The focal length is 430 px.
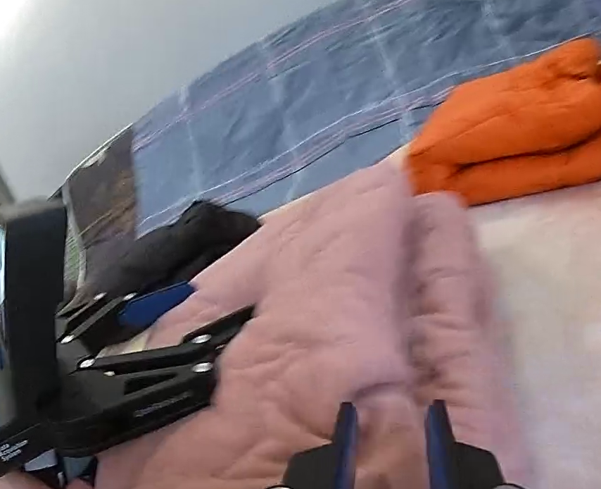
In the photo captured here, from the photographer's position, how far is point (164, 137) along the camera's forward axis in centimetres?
135.1

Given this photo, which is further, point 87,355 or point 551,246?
point 551,246

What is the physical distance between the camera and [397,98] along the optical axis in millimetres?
1044

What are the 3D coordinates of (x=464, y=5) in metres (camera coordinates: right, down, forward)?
(0.394, -0.659, 0.980)

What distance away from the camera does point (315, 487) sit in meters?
0.08

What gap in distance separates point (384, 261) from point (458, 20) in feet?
3.47

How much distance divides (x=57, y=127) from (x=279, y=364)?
1903 millimetres

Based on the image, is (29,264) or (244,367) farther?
(244,367)

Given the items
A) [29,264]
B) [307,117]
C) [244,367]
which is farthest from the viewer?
[307,117]

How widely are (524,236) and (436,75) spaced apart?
851mm

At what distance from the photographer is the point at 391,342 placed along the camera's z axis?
0.518 ft

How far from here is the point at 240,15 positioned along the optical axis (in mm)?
1281

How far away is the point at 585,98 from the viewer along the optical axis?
272 millimetres

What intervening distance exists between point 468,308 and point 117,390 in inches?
6.40

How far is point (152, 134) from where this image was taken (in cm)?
137.5

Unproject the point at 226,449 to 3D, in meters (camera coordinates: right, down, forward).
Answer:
(-0.031, 0.075, 0.150)

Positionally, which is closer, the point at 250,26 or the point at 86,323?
the point at 86,323

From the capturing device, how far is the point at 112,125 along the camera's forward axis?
1.55 meters

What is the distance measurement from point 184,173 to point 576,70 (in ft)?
3.81

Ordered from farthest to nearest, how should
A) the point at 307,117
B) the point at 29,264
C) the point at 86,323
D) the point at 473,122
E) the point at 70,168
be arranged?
the point at 70,168
the point at 307,117
the point at 473,122
the point at 86,323
the point at 29,264

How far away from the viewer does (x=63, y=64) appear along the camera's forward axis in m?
1.51

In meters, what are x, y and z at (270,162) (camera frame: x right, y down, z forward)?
(-0.087, -0.226, 1.183)

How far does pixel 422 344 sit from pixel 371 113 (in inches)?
38.73
